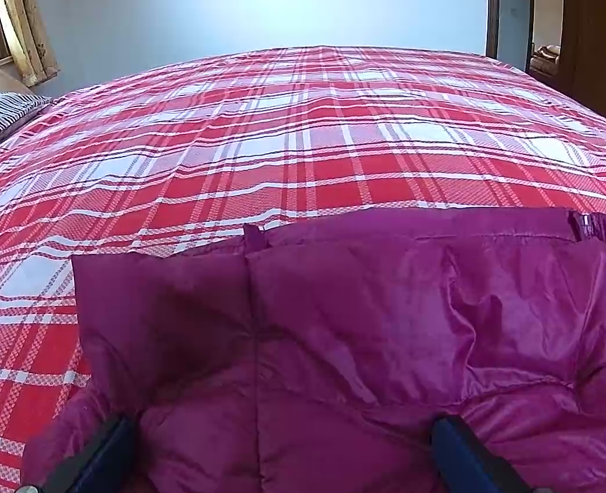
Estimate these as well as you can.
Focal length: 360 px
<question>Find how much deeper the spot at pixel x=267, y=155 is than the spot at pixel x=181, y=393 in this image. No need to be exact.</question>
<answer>8 in</answer>
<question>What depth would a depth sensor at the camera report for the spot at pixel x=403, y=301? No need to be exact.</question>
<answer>4 in</answer>
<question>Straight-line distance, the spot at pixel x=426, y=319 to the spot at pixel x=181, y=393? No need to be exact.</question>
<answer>3 in</answer>
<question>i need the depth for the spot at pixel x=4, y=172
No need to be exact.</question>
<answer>16 in</answer>
